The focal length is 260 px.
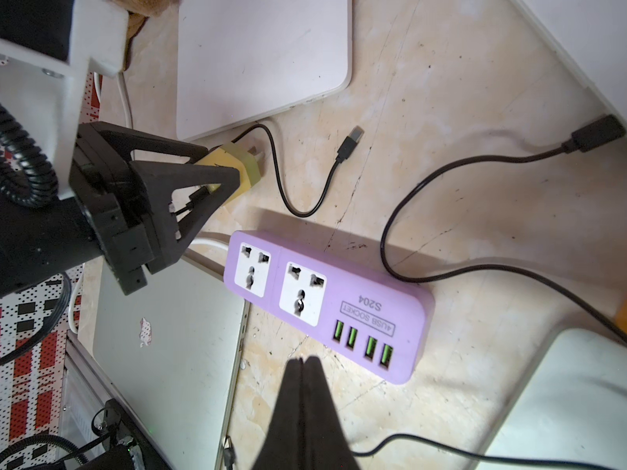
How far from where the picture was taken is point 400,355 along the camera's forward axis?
151mm

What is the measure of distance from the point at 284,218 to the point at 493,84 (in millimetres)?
164

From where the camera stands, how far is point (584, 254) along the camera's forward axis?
0.449 feet

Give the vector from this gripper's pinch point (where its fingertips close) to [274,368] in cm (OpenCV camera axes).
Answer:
(-3.1, 6.2, 13.9)

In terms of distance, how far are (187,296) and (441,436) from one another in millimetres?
250

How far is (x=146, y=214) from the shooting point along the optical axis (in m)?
0.150

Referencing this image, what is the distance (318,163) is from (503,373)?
17.3 centimetres

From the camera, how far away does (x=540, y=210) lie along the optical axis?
0.477 ft

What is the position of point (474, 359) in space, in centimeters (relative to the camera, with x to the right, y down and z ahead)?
(9.3, 6.8, 16.0)

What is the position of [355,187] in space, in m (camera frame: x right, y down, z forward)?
(0.031, -0.033, 0.198)

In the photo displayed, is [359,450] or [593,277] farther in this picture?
[359,450]

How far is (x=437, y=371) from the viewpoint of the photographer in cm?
16.9

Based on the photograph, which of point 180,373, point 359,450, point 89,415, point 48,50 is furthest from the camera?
point 89,415

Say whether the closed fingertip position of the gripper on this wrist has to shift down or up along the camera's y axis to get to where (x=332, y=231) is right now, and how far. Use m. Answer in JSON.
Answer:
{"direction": "up", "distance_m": 0.052}

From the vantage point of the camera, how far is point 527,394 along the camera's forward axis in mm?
138

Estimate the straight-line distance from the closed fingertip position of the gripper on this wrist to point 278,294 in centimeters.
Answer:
10.2

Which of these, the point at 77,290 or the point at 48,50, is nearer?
the point at 48,50

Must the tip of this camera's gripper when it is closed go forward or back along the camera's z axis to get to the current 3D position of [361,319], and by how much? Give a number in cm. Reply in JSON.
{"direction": "forward", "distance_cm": 6.7}

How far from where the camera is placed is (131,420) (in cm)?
35.0

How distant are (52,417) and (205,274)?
1.811 feet

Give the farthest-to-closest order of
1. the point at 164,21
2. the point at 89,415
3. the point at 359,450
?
the point at 89,415, the point at 164,21, the point at 359,450

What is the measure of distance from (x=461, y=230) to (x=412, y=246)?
0.097 feet

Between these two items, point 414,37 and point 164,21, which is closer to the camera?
point 414,37

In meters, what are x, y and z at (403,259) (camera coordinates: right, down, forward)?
(0.060, 0.015, 0.181)

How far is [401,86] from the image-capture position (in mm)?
181

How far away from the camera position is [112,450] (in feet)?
1.057

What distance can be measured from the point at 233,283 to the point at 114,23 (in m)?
0.168
